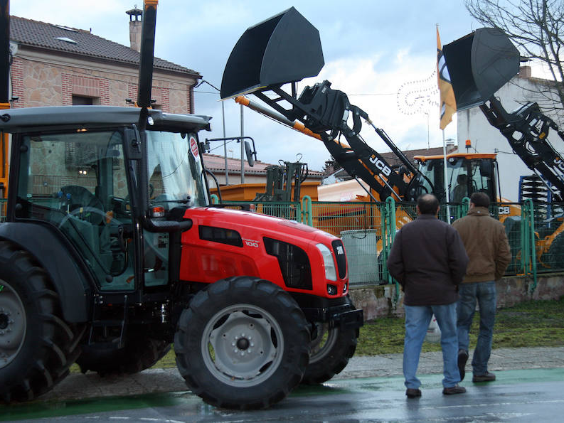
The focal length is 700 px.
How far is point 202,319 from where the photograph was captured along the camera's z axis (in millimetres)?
5960

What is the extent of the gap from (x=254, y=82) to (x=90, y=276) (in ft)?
29.0

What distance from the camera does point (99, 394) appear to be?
22.9 feet

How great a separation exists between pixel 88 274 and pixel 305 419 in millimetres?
2409

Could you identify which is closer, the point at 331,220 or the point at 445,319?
the point at 445,319

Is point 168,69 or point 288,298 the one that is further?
point 168,69

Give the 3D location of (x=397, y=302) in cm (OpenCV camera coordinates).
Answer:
(215, 170, 1311)

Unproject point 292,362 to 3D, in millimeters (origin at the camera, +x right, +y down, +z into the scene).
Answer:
(89, 1258, 5874)

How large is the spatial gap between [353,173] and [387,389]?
32.6ft

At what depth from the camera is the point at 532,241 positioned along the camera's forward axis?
15.2 metres

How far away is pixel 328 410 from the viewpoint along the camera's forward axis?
19.6ft

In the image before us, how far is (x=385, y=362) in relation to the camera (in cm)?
849

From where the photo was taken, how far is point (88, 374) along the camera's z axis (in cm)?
810

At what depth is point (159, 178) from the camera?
663 cm

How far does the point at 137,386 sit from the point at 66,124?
2758mm

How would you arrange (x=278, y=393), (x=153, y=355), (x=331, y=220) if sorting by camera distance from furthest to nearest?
1. (x=331, y=220)
2. (x=153, y=355)
3. (x=278, y=393)

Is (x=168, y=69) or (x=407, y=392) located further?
(x=168, y=69)

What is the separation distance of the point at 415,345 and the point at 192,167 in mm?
2746

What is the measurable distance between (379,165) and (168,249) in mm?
10775

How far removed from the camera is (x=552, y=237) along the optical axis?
51.5ft

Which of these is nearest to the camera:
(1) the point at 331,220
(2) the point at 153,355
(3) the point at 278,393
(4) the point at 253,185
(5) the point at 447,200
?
(3) the point at 278,393

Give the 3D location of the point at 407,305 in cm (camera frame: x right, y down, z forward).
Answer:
(117, 87, 653)

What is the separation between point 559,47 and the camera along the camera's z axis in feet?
51.8
